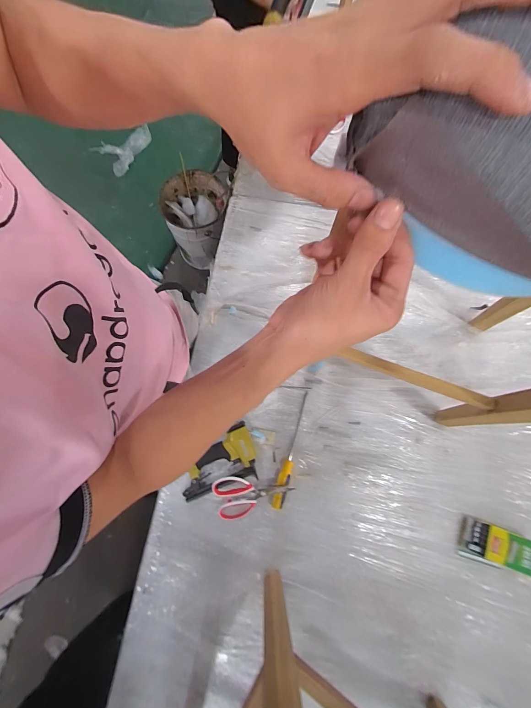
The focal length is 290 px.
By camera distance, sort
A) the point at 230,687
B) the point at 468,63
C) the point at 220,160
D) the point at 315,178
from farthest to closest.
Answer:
the point at 220,160 > the point at 230,687 > the point at 315,178 > the point at 468,63

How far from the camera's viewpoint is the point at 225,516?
69.4cm

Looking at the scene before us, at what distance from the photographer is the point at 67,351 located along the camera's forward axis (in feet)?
0.748

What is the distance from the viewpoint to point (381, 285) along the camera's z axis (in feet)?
0.717

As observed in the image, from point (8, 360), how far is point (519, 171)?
29.3 cm

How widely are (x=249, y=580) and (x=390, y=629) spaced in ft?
1.141

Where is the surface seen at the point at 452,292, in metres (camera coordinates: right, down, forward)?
(0.532, -0.173, 0.822)

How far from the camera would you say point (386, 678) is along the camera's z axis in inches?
25.11

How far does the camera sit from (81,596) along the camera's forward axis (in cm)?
115.9

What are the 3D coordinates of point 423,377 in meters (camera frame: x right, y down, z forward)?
(0.297, 0.043, 0.545)

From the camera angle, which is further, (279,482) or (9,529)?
(279,482)

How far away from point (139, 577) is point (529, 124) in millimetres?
943

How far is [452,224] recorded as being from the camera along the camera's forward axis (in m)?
0.172

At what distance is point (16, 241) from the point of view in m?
0.191

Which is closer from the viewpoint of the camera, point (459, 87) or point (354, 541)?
point (459, 87)

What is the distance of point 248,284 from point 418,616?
35.91 inches

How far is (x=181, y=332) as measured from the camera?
568 mm

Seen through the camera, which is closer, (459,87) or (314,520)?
(459,87)

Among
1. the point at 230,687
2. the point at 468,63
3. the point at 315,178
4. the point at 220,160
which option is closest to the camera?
the point at 468,63

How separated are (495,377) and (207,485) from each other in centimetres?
80.6

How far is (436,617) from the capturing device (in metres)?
0.663

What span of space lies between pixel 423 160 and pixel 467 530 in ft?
2.803

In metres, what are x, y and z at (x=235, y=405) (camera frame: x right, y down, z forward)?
(-0.026, 0.047, 0.260)
